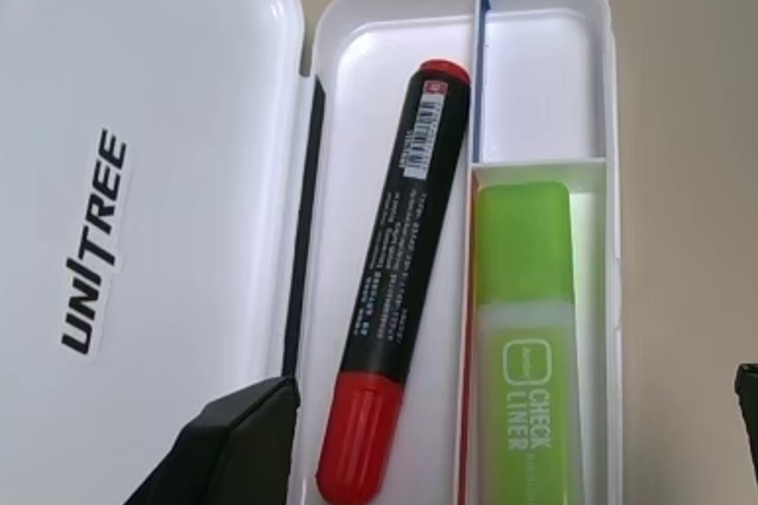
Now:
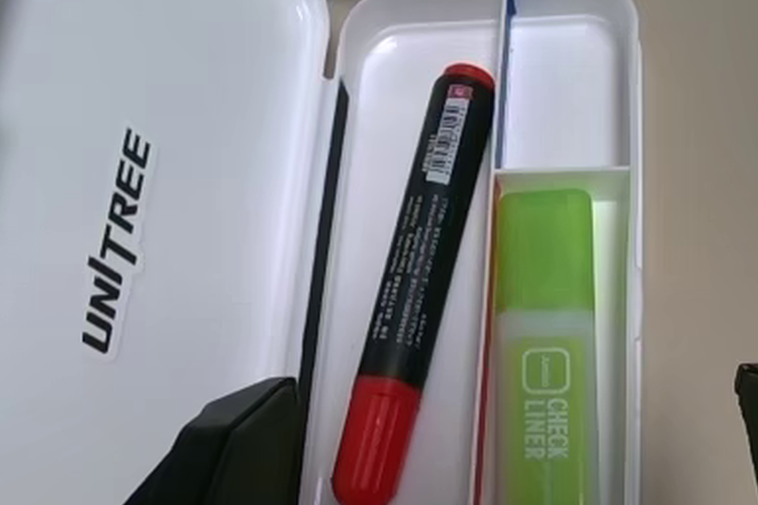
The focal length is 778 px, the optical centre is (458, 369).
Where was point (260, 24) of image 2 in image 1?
[234, 23]
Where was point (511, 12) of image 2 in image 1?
[485, 7]
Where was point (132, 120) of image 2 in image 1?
[108, 122]
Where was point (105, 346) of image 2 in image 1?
[85, 348]
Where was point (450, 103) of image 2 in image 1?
[426, 98]
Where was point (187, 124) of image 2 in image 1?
[163, 124]
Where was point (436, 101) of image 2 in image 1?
[412, 97]
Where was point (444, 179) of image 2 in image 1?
[422, 175]
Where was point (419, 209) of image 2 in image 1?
[397, 205]
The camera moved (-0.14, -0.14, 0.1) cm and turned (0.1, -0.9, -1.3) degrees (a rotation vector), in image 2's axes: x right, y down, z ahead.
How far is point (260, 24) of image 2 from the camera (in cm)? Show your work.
In image 1: (234, 23)
Lens distortion: small
Without the rotation = (234, 23) rotated by (-0.1, 0.9, 1.3) degrees = (255, 21)
Shift in x = 255 - 260 = -5 px, too small to triangulate
Depth by eye ~ 21.3 cm
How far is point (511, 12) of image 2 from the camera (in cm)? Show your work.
In image 1: (485, 7)
Lens distortion: small
Without the rotation = (485, 7) rotated by (-0.1, 0.9, 1.3) degrees = (505, 9)
Shift in x = 505 - 511 = -6 px, too small to triangulate
Depth by eye ~ 23.2 cm
